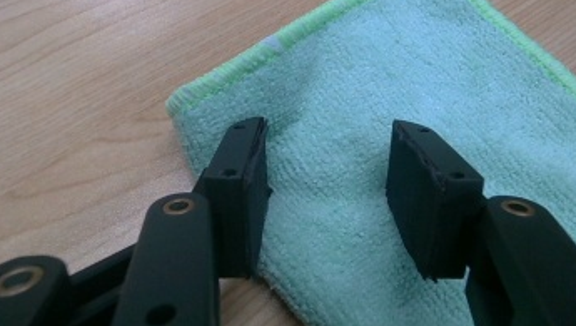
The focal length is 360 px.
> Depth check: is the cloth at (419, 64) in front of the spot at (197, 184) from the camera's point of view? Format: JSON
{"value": false}
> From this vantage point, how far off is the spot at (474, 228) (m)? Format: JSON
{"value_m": 0.073}
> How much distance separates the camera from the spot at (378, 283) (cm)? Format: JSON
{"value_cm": 9.1}
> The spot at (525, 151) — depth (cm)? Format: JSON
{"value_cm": 10.9}
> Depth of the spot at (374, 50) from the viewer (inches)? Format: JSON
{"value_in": 4.9}
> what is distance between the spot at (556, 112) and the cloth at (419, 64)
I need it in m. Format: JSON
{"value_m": 0.050}
